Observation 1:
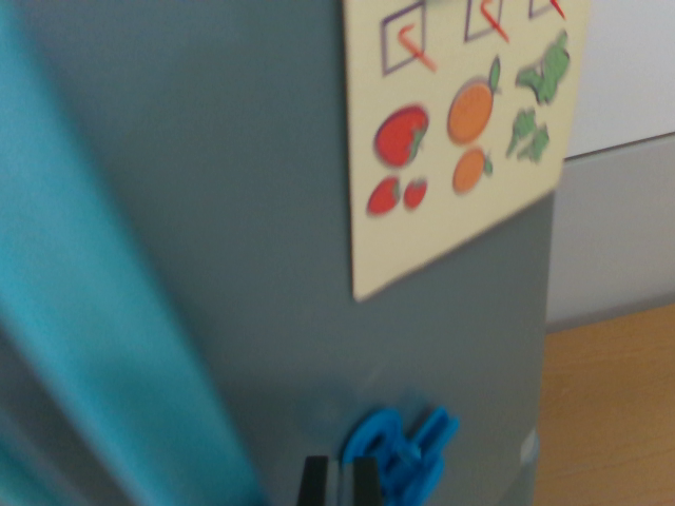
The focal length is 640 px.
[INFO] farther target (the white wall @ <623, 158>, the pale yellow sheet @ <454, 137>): The white wall.
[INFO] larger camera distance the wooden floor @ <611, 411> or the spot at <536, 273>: The wooden floor @ <611, 411>.
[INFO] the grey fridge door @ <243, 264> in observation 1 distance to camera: 12.2 centimeters.
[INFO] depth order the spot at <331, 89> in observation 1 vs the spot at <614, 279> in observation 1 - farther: The spot at <614, 279> in observation 1.
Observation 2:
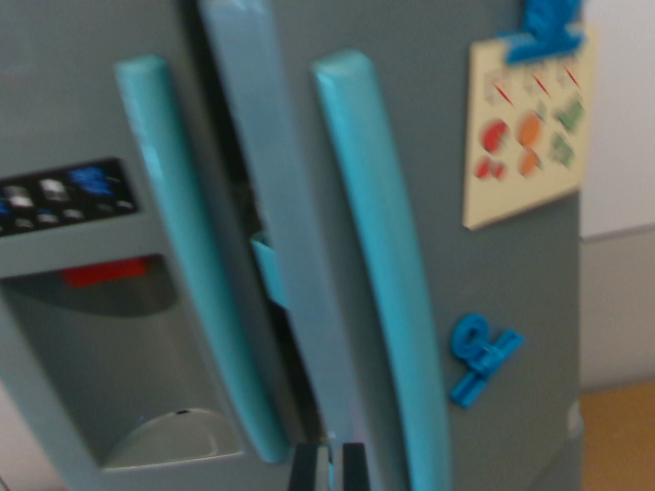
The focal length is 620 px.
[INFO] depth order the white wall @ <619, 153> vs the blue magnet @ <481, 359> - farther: The white wall.
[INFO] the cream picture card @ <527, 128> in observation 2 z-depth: 27.4 centimeters.
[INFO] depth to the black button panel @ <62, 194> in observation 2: 29.4 centimeters.
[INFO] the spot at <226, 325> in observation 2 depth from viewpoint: 30.9 centimeters.
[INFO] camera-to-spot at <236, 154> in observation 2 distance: 29.5 centimeters.
